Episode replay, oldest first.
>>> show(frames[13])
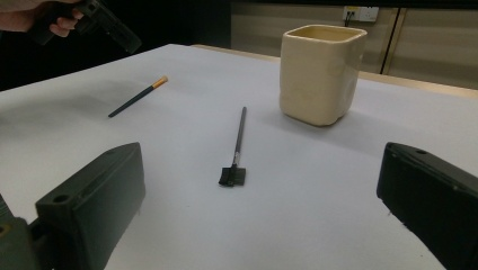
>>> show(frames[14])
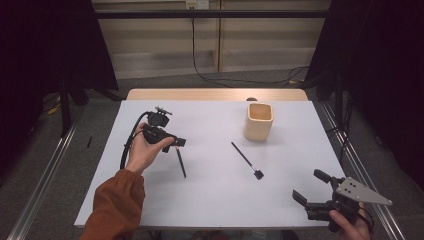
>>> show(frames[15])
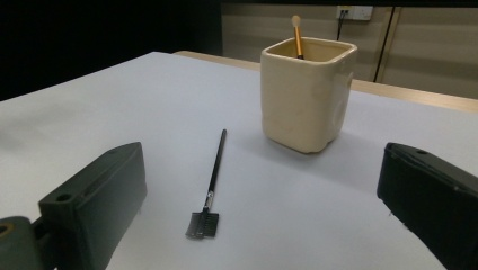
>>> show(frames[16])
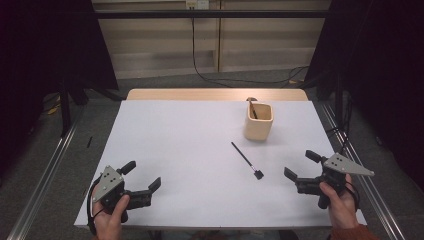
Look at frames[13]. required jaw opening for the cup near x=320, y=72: 9.8 cm
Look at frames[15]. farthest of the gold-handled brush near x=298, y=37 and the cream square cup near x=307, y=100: the gold-handled brush
